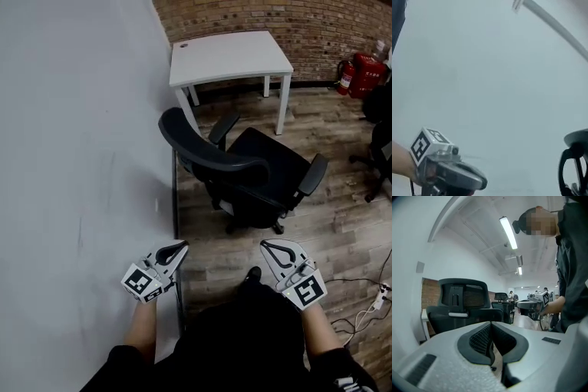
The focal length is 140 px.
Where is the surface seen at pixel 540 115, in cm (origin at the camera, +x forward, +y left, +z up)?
(81.6, -30.3, -10.0)

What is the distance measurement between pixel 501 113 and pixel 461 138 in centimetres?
23.5

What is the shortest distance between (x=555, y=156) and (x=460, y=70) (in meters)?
0.74

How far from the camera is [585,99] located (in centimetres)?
105.5

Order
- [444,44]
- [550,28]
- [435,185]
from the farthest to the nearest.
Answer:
[550,28] → [444,44] → [435,185]

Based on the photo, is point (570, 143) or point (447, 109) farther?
point (447, 109)

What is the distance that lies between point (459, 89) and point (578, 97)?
917 mm

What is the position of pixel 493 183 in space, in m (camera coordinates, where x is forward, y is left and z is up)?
(0.600, 0.006, -0.400)

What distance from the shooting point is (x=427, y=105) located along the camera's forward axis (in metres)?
0.62

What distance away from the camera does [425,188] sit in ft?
0.85

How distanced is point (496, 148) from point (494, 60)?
18.43 inches

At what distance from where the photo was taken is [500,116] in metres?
0.72

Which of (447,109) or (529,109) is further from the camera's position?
(529,109)

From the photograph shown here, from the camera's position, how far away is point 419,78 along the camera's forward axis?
0.64 metres

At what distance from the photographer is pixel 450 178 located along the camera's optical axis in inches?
9.91

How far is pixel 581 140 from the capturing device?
0.24 metres

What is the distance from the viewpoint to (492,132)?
68.5 centimetres

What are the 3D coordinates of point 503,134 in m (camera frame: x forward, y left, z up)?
(0.700, -0.064, -0.184)

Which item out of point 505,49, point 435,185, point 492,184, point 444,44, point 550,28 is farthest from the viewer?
point 550,28

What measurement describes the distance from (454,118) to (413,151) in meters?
0.34

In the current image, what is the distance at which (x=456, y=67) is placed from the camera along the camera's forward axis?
0.71m

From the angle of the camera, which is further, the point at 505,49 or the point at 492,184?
the point at 505,49

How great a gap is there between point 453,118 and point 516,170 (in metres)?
0.41
